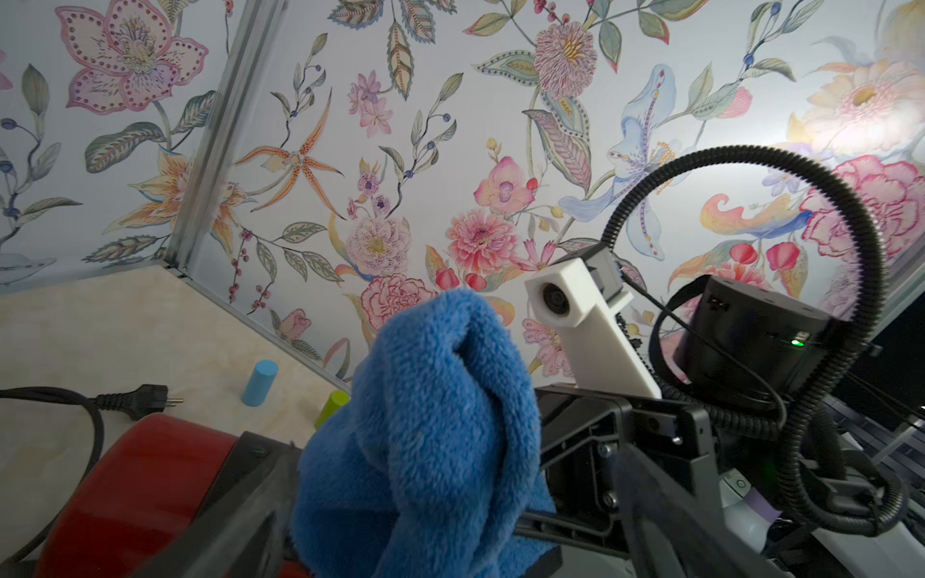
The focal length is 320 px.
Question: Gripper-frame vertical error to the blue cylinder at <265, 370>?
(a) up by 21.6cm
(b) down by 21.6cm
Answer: (b)

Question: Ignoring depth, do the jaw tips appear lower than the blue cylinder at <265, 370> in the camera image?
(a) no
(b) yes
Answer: (b)

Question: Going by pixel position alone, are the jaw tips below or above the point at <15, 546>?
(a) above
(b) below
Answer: (a)

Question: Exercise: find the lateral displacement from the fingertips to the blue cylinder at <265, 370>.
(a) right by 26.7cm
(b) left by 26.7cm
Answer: (b)

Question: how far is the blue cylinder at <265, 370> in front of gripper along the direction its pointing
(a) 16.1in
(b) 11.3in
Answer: (b)

